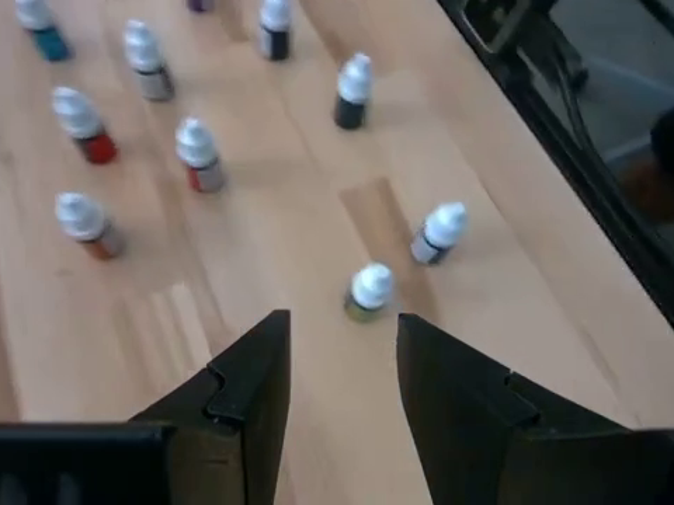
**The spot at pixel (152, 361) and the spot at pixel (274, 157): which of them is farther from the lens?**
the spot at pixel (274, 157)

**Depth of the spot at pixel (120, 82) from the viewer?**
10.7 inches

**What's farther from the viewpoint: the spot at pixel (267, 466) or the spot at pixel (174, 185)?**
the spot at pixel (174, 185)

